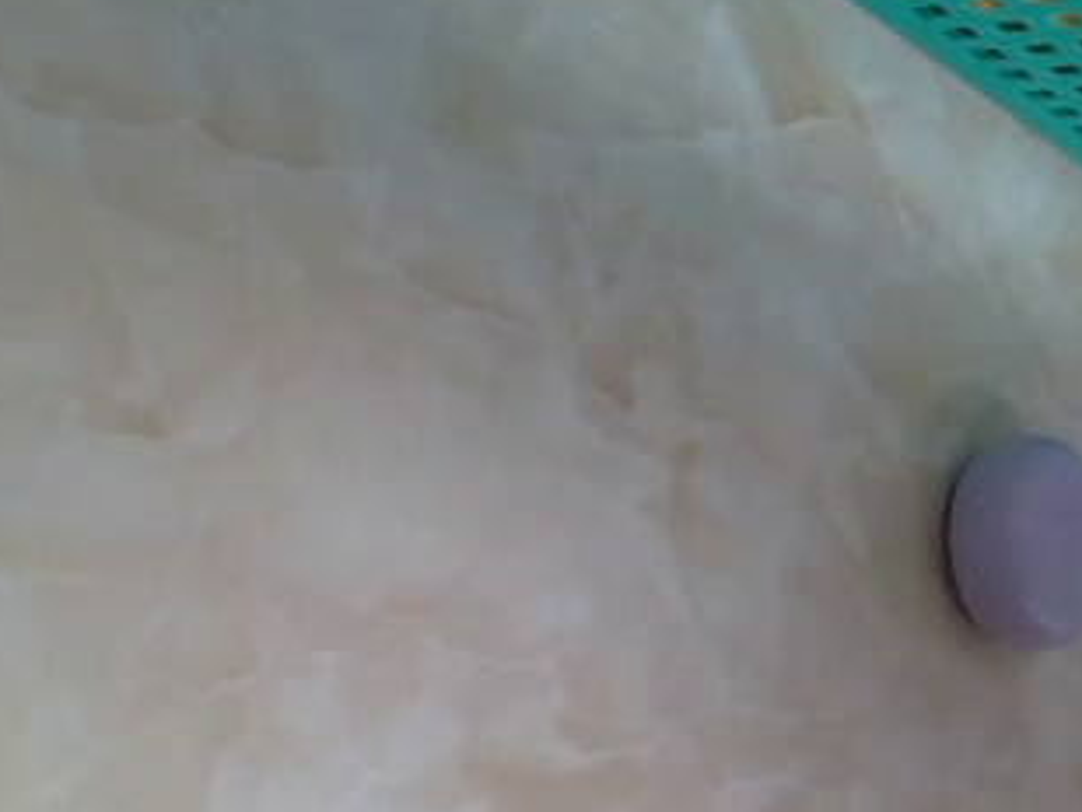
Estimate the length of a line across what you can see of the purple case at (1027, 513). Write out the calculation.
Real size ≈ 4.7 cm
Opposite edges: (1027, 435), (1027, 649)
Size in pixels = 649 − 435 = 214 px
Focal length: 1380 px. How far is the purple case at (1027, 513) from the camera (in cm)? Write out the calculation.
Distance = focal length × real size / size in pixels = 1380 × 4.7 / 214 = 30.3 cm
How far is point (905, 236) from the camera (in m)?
0.31
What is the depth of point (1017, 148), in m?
0.35
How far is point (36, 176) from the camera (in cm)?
17.8
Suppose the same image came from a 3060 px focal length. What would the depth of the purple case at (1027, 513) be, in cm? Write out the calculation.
Distance = focal length × real size / size in pixels = 3060 × 4.7 / 214 = 67.2 cm
